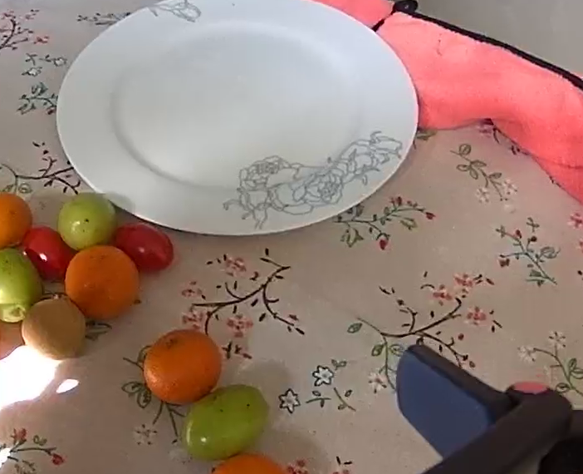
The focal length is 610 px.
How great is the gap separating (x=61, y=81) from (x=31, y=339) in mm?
190

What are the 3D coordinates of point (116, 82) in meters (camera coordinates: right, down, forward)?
(-0.104, -0.093, 0.353)

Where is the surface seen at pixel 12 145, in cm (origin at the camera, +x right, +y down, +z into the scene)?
(-15.7, -5.2, 32.3)

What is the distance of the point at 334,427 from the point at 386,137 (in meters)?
0.157

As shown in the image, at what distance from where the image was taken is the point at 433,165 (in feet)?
1.166

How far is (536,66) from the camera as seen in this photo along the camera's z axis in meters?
0.343

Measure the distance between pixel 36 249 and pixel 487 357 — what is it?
21.9 centimetres

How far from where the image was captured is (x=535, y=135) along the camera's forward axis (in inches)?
13.78

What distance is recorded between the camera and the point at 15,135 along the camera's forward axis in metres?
0.328

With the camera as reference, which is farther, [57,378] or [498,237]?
[498,237]

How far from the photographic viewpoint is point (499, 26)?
1058mm

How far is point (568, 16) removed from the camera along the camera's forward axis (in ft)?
3.663

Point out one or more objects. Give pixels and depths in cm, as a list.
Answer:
- green fruit (226, 422): 22.7 cm
- white plate (237, 110): 35.3 cm
- pink plush cloth (545, 110): 33.8 cm

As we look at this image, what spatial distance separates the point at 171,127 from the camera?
34.0 centimetres

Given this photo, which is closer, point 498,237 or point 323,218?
point 323,218

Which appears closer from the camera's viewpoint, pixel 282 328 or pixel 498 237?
pixel 282 328

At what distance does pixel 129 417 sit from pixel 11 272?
0.082 meters

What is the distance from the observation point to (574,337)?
29.8 cm
